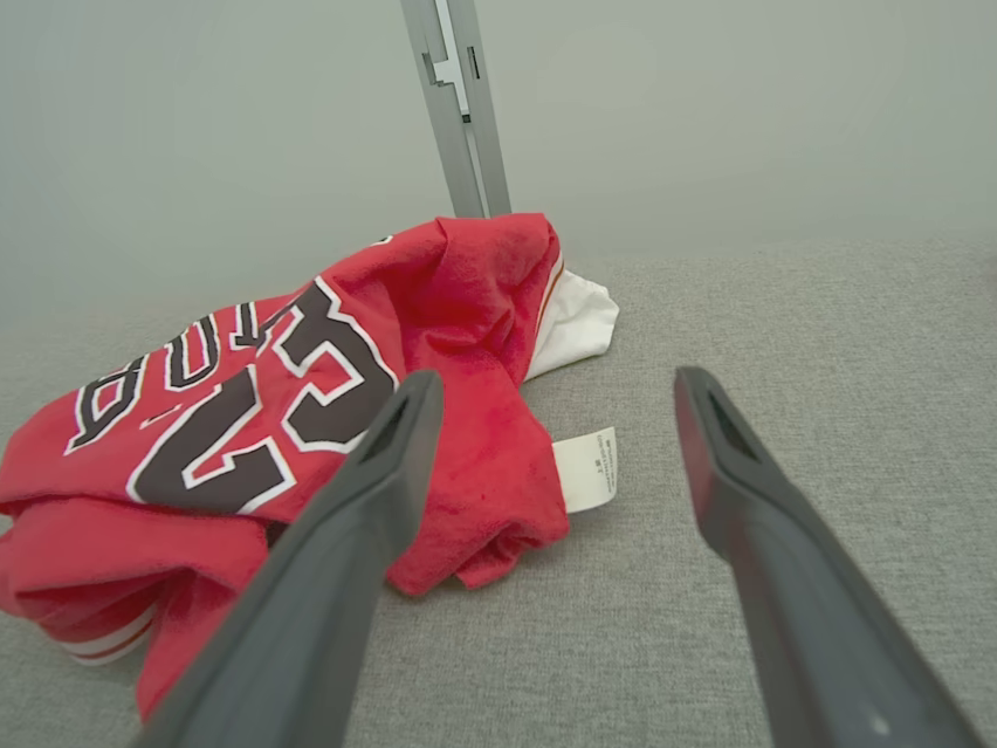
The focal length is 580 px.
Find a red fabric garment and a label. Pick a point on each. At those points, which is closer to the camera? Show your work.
Red fabric garment: pixel (186, 451), depth: about 18.3 cm
Label: pixel (586, 454), depth: about 21.4 cm
Compare the depths: 18.3 < 21.4
Closer to the camera: red fabric garment
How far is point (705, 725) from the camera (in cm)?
16.5
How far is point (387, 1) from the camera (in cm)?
64.8
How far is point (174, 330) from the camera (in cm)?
44.3
